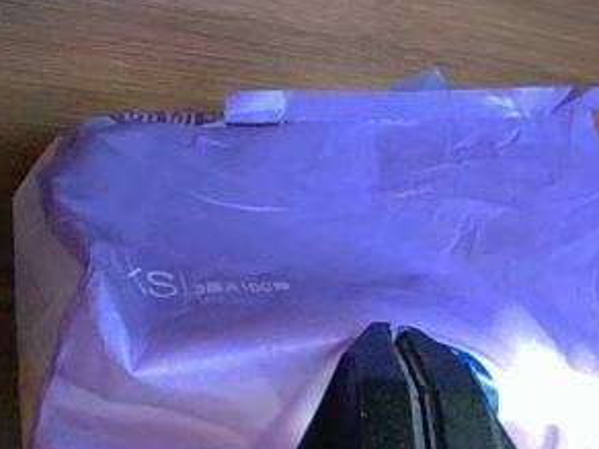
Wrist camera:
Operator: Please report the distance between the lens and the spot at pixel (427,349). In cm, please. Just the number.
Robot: 10.1
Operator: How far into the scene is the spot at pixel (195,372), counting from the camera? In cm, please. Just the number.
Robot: 11.7
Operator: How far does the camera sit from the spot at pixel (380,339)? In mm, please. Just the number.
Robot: 106
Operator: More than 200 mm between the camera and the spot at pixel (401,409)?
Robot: Nope.
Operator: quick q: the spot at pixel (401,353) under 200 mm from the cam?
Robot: Yep.
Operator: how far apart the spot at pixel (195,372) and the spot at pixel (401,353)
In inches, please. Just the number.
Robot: 1.2
